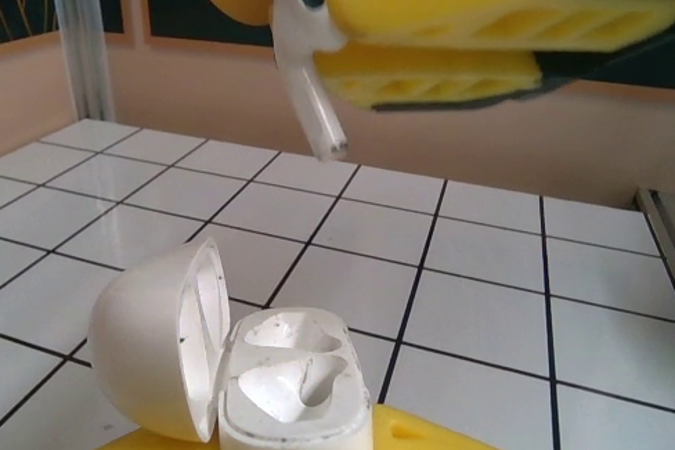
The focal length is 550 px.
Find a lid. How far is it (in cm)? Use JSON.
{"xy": [161, 321], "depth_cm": 6.5}
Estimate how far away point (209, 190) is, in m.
0.58
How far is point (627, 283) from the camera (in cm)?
44.8
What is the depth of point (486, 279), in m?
0.45
